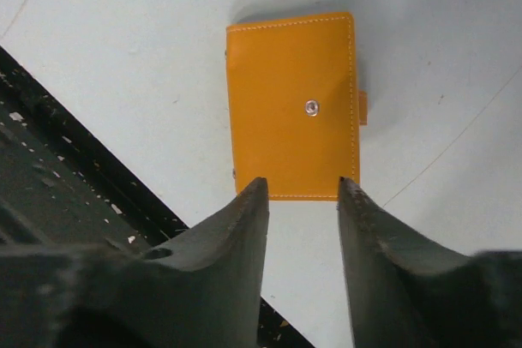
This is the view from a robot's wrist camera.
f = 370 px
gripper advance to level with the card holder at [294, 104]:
6.8 centimeters
